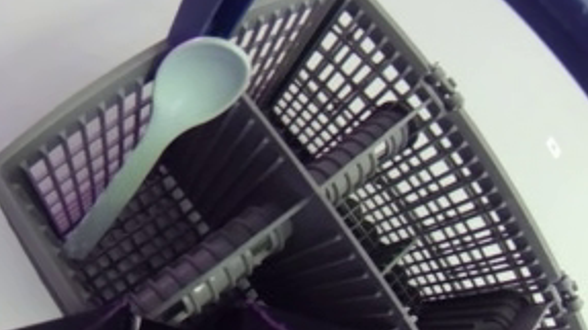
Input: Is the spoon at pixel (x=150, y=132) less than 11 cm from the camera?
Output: No.
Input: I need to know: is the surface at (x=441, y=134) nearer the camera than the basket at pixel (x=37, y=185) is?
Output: No.
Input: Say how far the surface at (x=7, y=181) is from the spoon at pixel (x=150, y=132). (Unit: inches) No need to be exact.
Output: ~2 in.
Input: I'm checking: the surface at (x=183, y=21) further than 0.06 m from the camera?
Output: Yes.
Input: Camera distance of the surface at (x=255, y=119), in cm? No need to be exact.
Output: ~14 cm.
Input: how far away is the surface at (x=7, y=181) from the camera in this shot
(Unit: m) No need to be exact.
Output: ~0.11 m.
